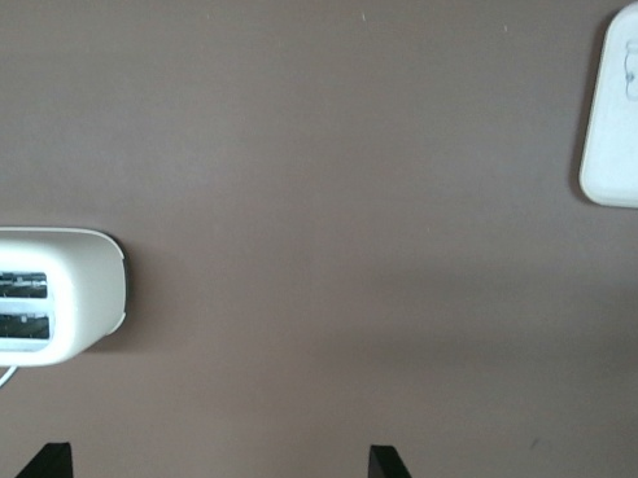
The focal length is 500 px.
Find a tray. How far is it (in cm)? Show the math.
Location: (626, 113)
Opposite edges: (620, 11), (620, 206)
Apparent size = 206 - 11 = 195 px
Actual size ≈ 21.6 cm
Distance from the camera = focal length * actual size / apparent size = 500 * 21.6 / 195 = 55.4 cm
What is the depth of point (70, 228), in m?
0.638
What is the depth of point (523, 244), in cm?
60.7
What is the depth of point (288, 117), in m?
0.601
